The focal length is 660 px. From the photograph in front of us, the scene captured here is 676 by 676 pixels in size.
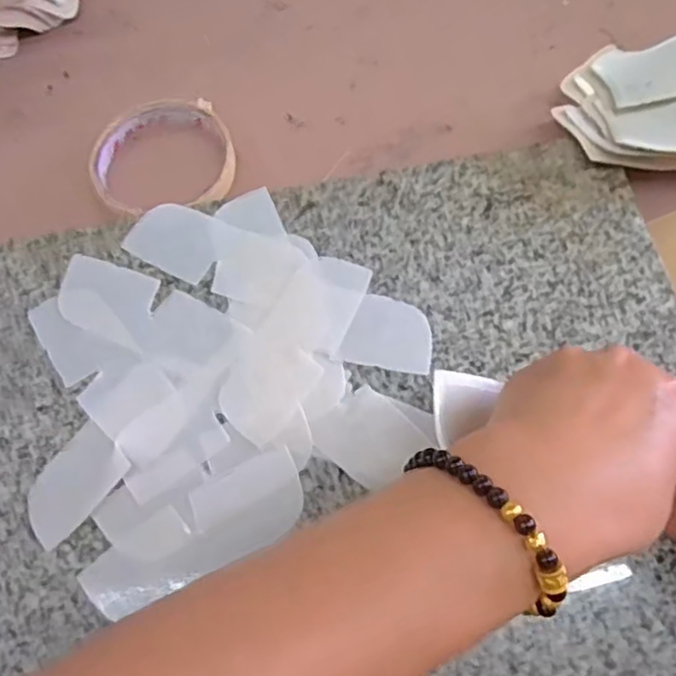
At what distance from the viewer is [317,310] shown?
1.134 ft

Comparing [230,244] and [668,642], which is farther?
[230,244]

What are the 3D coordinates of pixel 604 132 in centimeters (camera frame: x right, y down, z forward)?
(15.1, -11.6, 37.2)

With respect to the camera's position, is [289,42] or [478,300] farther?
[289,42]

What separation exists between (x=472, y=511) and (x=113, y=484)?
190mm

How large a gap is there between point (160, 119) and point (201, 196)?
7.4cm

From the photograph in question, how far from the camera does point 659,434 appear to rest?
226 mm

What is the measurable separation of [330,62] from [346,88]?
0.076ft

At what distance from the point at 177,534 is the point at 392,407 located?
0.118m

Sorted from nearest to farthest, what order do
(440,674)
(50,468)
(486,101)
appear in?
1. (440,674)
2. (50,468)
3. (486,101)

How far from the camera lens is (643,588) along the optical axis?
294mm

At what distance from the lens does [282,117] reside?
0.425m

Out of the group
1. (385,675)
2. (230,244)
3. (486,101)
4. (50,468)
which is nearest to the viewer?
(385,675)

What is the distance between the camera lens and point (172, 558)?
0.303 metres

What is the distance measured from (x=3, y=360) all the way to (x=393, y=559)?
0.825 feet

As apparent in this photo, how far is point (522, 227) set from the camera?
36.4 cm

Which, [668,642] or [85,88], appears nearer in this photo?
[668,642]

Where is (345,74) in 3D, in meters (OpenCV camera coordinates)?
(0.005, -0.176, 0.439)

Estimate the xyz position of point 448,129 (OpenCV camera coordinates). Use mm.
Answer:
(70, -133, 418)

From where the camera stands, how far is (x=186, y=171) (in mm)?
404

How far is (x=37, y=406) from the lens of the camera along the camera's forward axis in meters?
0.333

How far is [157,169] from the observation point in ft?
1.326

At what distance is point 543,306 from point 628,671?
6.80 inches
